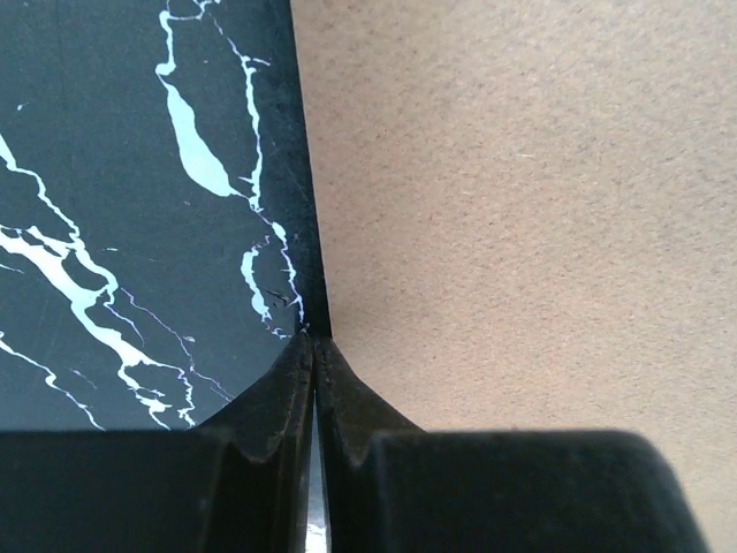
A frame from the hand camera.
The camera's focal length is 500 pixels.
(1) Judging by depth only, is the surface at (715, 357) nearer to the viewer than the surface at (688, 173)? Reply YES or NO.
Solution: NO
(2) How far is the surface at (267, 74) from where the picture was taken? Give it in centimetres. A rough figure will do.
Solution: 9 centimeters
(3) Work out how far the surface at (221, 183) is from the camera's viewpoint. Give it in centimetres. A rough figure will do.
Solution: 11 centimeters
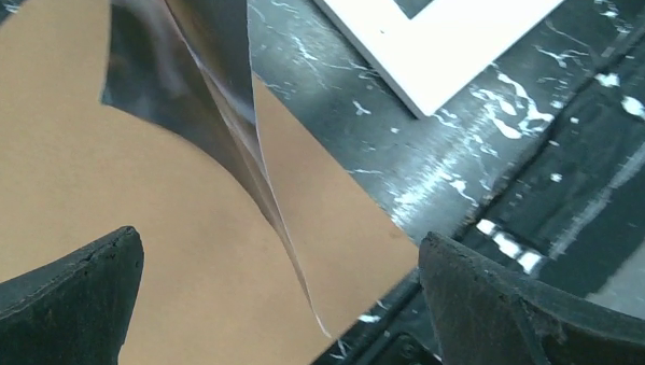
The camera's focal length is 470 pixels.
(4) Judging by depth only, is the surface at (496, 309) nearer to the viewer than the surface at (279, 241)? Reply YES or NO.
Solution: YES
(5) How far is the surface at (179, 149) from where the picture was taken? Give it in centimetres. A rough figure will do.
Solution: 40 centimeters
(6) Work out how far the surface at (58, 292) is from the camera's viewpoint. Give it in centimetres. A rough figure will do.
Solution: 9 centimeters
